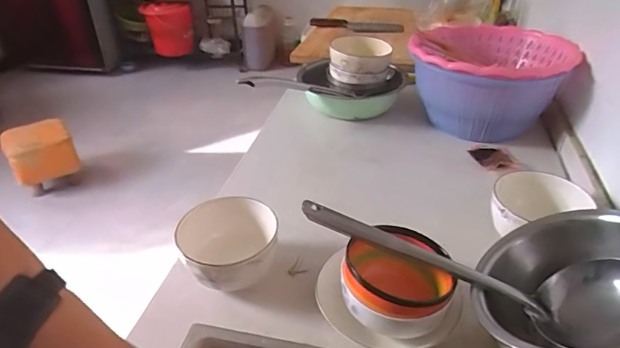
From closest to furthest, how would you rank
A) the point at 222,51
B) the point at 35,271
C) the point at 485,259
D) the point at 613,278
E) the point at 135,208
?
the point at 35,271 → the point at 613,278 → the point at 485,259 → the point at 135,208 → the point at 222,51

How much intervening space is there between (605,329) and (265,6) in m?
2.695

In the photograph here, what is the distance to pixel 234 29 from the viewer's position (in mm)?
2819

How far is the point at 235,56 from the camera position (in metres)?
2.825

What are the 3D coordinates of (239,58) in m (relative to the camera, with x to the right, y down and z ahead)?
(-0.442, -0.721, 2.807)

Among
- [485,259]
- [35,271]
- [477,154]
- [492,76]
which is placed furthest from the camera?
[477,154]

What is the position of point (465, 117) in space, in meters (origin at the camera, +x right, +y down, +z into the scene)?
(0.294, -0.106, 0.847)

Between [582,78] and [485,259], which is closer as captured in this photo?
[485,259]

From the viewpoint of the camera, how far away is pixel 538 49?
3.054 ft

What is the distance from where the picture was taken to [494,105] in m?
0.808

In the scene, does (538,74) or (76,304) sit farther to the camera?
(538,74)

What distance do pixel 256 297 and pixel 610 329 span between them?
38.1 cm

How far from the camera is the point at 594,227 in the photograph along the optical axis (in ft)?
1.573

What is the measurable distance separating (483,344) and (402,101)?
2.006ft

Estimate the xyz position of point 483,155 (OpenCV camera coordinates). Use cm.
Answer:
(32.0, -3.4, 83.2)

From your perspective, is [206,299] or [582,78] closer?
[206,299]

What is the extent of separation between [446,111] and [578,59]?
0.790 ft

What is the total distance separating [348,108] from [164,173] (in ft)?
5.420

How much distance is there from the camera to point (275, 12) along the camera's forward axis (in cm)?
277.5

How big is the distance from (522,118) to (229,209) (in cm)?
56.7

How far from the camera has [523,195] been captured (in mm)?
663

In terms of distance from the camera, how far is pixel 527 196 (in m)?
0.658

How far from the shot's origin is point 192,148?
7.991 ft
